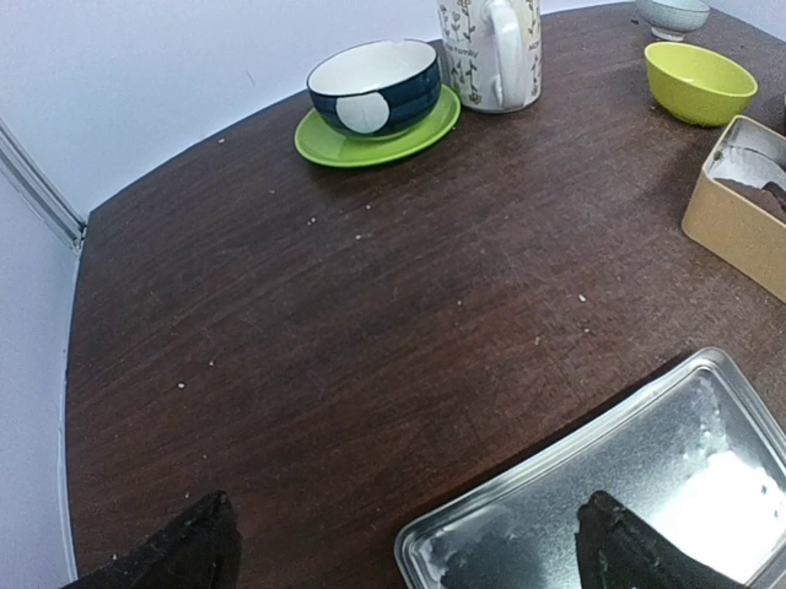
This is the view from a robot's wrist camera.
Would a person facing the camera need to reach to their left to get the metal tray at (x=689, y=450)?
Yes

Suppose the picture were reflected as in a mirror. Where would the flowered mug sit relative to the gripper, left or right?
Left

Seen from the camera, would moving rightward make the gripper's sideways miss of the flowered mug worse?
No

